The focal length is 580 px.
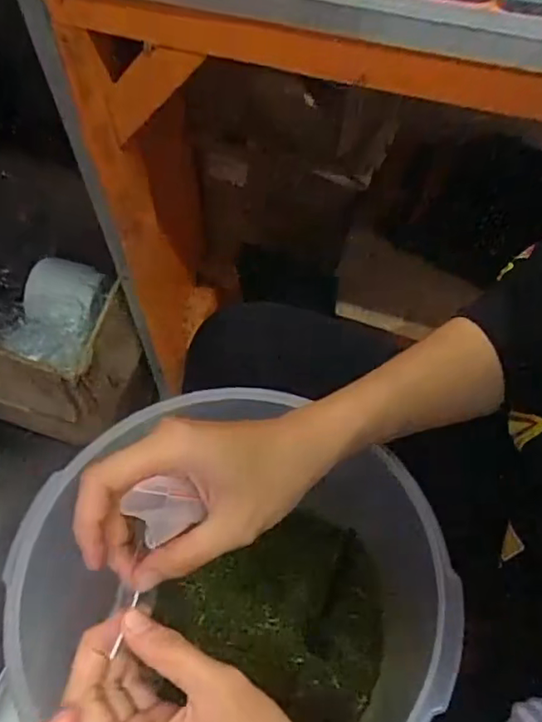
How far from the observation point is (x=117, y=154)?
0.602 metres

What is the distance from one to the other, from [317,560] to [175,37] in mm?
442

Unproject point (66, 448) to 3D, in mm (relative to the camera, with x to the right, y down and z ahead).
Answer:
(-381, 166, 1061)

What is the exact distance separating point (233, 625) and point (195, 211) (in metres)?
0.486

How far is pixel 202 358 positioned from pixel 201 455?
2.179ft

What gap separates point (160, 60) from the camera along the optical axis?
49.6 cm

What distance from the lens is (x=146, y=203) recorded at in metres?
0.688

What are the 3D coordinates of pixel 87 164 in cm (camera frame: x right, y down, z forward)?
(-19.4, -20.4, 62.4)

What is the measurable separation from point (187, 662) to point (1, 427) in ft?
2.857

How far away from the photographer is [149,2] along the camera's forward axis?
1.486 ft

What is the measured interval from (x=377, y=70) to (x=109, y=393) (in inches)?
25.56

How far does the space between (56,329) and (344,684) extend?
0.714 meters

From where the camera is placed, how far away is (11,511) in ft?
3.280

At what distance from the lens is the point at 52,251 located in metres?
1.069

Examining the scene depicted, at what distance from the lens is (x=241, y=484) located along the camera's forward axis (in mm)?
271

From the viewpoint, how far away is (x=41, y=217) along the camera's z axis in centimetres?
100.8

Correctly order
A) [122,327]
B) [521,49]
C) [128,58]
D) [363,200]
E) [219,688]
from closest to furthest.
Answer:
[219,688], [521,49], [128,58], [363,200], [122,327]

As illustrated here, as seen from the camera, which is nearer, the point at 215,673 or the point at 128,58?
the point at 215,673

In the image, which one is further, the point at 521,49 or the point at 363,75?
the point at 363,75

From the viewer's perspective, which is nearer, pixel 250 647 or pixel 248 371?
pixel 250 647

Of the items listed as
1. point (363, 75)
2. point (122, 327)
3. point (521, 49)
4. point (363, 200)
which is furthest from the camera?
point (122, 327)

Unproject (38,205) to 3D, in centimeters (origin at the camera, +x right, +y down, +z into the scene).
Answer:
(-39.1, -25.7, 98.7)

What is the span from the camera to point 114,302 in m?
0.835
